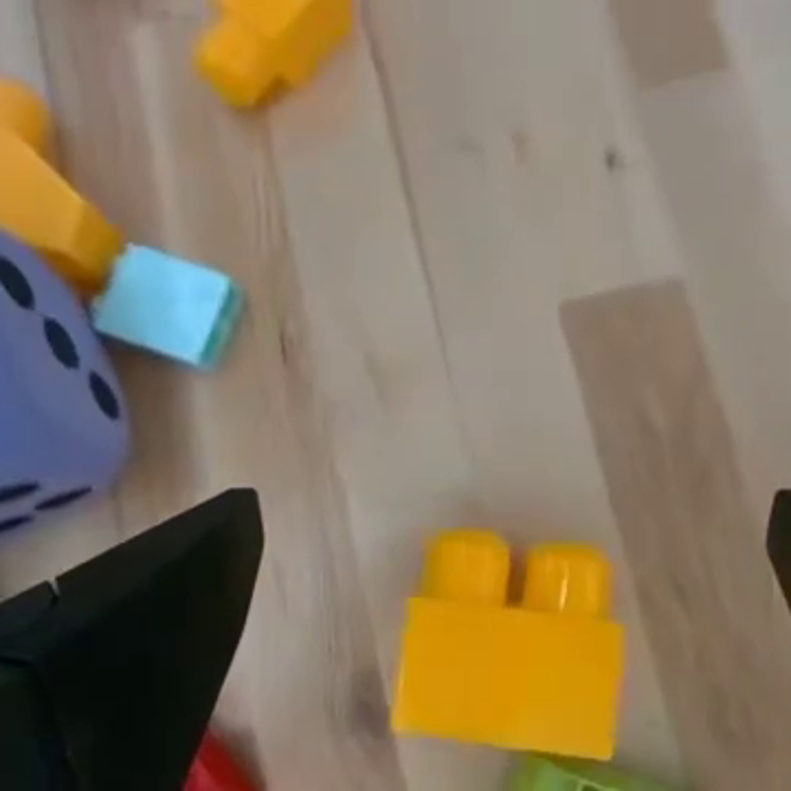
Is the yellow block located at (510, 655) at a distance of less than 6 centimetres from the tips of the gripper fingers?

no

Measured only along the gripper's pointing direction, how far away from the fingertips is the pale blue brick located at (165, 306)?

approx. 14 centimetres

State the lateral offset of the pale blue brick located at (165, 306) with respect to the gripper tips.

left 11 centimetres

